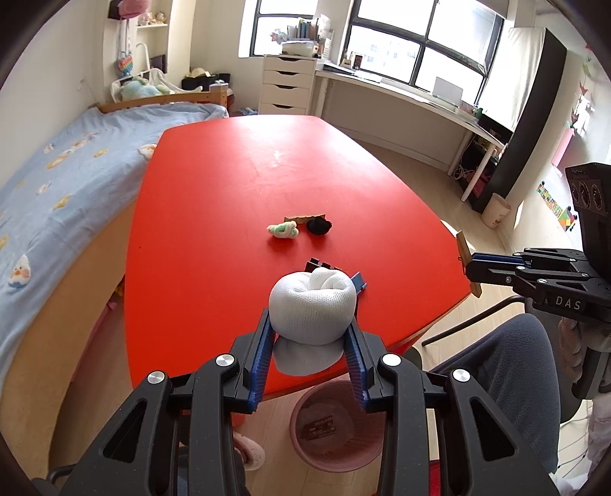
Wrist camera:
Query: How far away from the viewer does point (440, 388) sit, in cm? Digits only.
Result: 6.4
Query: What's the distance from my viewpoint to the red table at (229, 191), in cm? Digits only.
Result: 36.0
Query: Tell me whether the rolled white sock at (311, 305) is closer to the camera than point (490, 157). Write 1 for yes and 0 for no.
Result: 1
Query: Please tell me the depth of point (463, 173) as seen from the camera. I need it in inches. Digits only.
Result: 66.5
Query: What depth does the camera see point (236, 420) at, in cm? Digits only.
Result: 47.3
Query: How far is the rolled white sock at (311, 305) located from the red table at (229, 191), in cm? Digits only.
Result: 32.6
